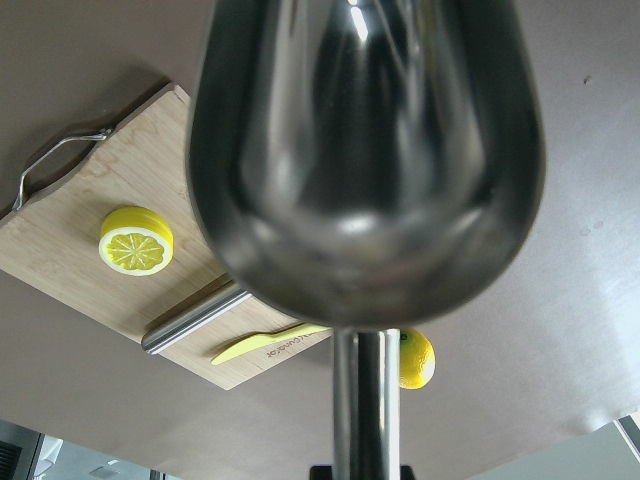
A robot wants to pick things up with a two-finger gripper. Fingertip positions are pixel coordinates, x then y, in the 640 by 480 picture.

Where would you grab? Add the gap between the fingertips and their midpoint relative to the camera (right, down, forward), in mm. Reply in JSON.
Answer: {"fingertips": [[87, 228], [185, 246]], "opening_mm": 80, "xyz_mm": [-159, 0, 402]}

